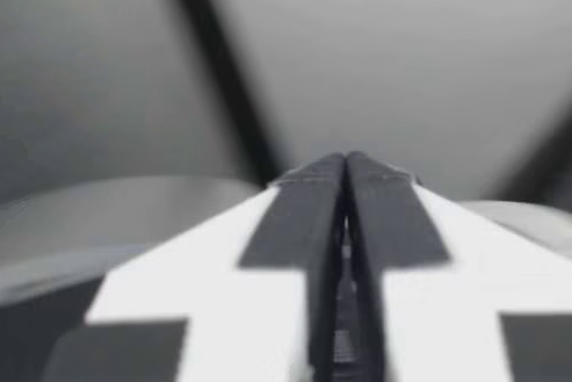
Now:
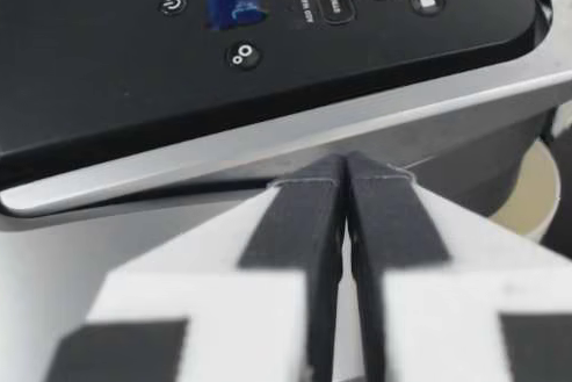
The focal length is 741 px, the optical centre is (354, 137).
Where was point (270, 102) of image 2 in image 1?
out of view
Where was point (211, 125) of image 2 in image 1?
out of view
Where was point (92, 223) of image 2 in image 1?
out of view
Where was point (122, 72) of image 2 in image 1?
out of view
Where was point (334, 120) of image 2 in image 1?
out of view
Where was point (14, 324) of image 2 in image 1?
out of view
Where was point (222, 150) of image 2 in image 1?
out of view
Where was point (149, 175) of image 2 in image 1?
out of view
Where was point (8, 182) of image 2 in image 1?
out of view
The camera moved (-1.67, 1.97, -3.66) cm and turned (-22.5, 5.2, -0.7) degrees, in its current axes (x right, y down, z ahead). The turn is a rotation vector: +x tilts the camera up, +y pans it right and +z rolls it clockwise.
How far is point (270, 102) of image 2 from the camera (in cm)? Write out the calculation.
Match in image 1: out of view, so can't triangulate
Estimated depth ≈ 21.0 cm
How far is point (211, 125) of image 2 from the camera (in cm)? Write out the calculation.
Match in image 1: out of view, so can't triangulate
Estimated depth ≈ 21.0 cm
